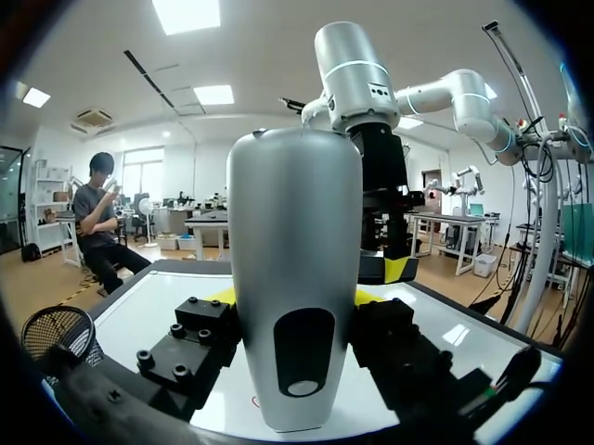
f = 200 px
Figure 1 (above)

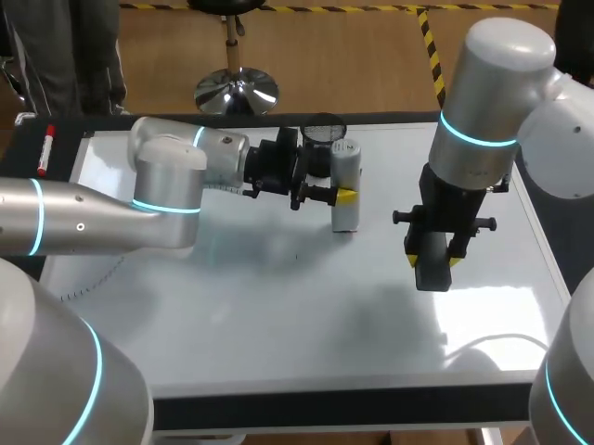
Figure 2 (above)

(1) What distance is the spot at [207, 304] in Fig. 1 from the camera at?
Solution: 7.8 cm.
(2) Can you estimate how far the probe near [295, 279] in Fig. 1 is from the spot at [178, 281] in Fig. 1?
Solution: 40.6 cm.
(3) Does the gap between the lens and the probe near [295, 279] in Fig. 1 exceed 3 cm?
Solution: Yes.
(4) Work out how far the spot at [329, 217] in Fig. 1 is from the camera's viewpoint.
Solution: 6.9 cm.
